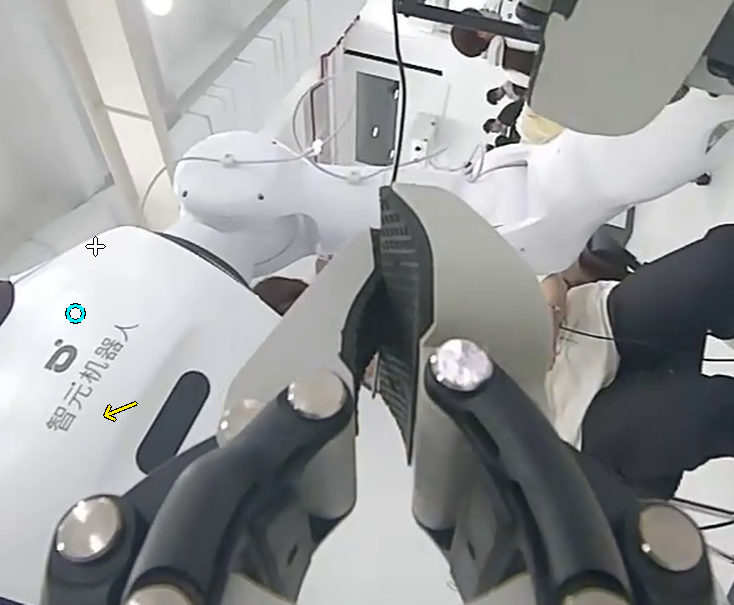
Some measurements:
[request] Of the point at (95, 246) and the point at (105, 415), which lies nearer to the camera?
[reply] the point at (105, 415)
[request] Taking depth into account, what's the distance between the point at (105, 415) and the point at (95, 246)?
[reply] approximately 5.5 inches
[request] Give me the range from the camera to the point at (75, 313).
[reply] approximately 16.1 inches
